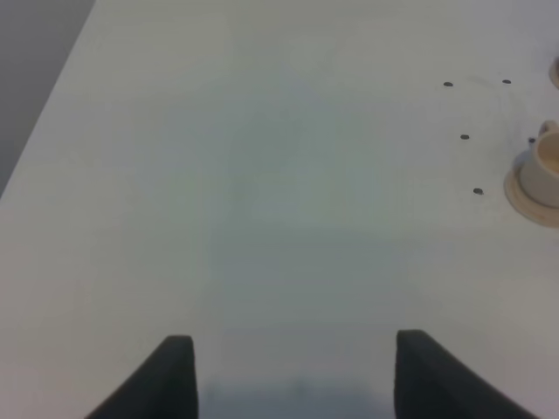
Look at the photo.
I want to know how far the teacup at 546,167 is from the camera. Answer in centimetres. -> 38.8 centimetres
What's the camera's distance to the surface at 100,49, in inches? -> 21.0 inches
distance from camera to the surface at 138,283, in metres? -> 0.368 metres
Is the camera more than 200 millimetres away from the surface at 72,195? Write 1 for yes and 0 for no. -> 1
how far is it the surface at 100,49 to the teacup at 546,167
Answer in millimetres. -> 419 millimetres
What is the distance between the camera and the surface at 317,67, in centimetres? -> 50.3 centimetres
